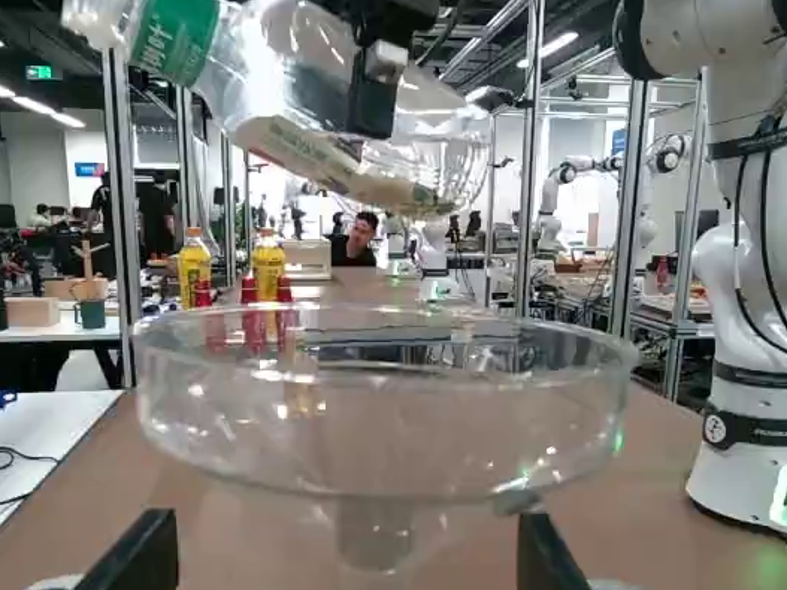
(1) From the tips of the fingers, how far is it to the funnel seen at <380, 398>?
[1] 0.12 m
[2] 0.03 m
[3] 0.02 m
[4] 0.06 m
Solution: 4
